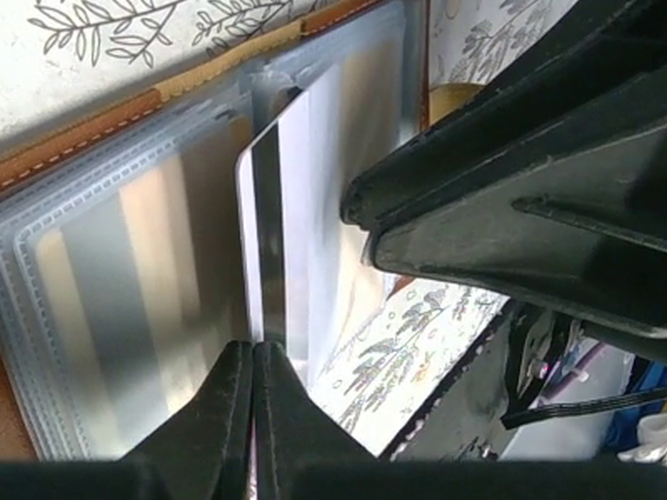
pixel (2,107) observed depth:
11 centimeters
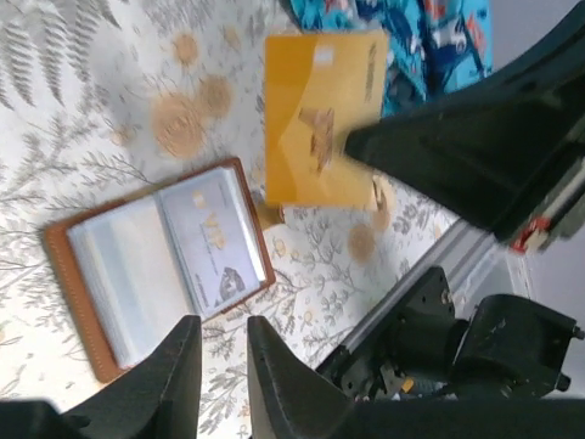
pixel (485,144) observed depth:
24 centimeters
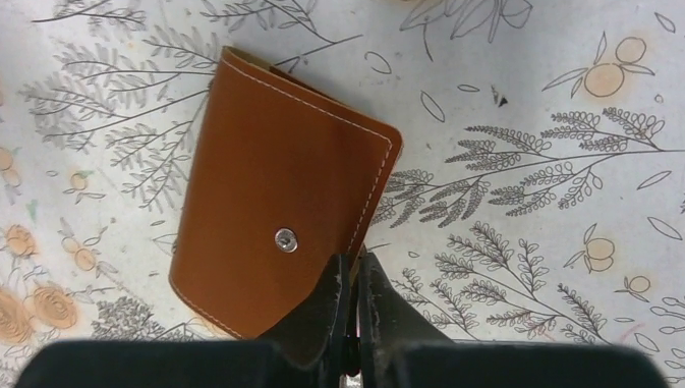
pixel (440,169) observed depth:
16 centimeters
